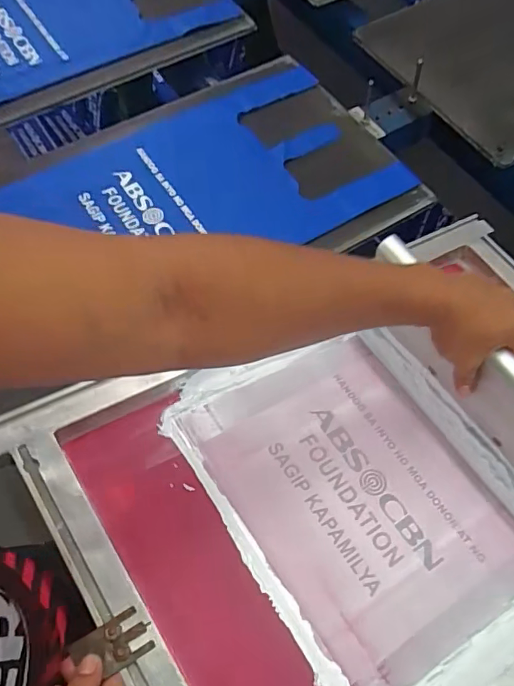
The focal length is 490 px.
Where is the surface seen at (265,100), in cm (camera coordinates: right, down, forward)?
(2.4, -37.7, 90.3)

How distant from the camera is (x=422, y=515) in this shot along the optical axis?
18.33 inches

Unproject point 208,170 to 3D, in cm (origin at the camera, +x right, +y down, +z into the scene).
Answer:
(-6.7, -25.1, 84.8)

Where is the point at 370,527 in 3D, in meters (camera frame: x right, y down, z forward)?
(0.116, 0.189, 0.457)

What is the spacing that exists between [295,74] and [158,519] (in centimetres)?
78.2

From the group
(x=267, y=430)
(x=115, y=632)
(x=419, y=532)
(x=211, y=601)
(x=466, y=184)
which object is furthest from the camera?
(x=466, y=184)

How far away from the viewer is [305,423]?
0.525m

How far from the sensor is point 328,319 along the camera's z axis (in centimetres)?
36.9

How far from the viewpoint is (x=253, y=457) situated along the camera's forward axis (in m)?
0.500

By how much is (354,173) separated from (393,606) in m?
0.639

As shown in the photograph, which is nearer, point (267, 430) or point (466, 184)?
point (267, 430)

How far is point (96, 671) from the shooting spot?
0.345 metres

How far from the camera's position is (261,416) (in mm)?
530

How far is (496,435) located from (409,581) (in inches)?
6.82

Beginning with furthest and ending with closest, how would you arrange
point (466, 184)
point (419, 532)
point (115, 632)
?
point (466, 184), point (419, 532), point (115, 632)

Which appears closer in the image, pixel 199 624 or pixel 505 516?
pixel 199 624

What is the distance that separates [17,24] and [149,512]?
97.5 cm

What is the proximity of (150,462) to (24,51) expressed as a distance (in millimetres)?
841

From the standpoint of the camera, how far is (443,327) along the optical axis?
1.320ft

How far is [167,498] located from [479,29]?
1.003 m

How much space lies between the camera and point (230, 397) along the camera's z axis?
0.541 m

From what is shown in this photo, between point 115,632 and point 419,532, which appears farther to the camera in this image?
point 419,532

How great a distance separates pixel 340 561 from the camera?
0.436 metres
